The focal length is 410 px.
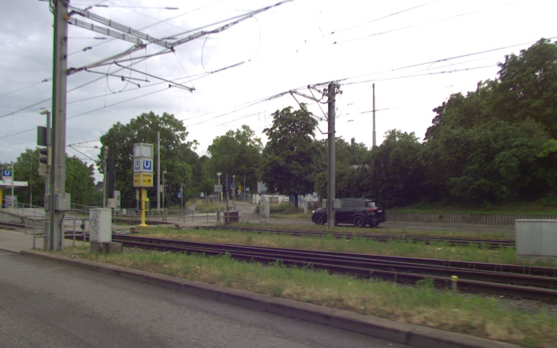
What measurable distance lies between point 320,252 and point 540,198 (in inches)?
851

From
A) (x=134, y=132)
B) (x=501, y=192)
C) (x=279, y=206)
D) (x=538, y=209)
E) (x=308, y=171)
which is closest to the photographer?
(x=538, y=209)

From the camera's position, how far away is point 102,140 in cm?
6331

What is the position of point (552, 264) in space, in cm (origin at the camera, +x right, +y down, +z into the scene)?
(649, 209, 965)

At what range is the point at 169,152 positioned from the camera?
2731 inches

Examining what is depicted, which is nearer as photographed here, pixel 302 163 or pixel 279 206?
pixel 302 163

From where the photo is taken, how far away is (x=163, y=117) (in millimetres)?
64544

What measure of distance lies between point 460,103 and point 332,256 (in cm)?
3739

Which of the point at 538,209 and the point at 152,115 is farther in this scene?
the point at 152,115

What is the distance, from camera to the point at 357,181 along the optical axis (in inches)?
1245

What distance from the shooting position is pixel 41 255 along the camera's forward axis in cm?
1101

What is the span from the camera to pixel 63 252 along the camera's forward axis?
37.3 ft

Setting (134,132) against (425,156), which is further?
(134,132)

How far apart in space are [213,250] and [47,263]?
4.38 metres

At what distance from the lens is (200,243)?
14.5 meters

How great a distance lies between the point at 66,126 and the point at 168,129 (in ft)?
171

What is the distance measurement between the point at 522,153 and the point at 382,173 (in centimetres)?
1082

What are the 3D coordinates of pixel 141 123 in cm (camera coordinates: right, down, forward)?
(-2164, -780, 6605)

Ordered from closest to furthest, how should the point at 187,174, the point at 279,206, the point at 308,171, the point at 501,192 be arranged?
the point at 501,192 < the point at 308,171 < the point at 279,206 < the point at 187,174

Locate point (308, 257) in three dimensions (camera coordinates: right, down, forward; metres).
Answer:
(0.84, 2.26, 11.35)

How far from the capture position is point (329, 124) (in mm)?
23576

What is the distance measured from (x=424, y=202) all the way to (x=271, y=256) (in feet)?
73.9

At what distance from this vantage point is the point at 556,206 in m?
24.8
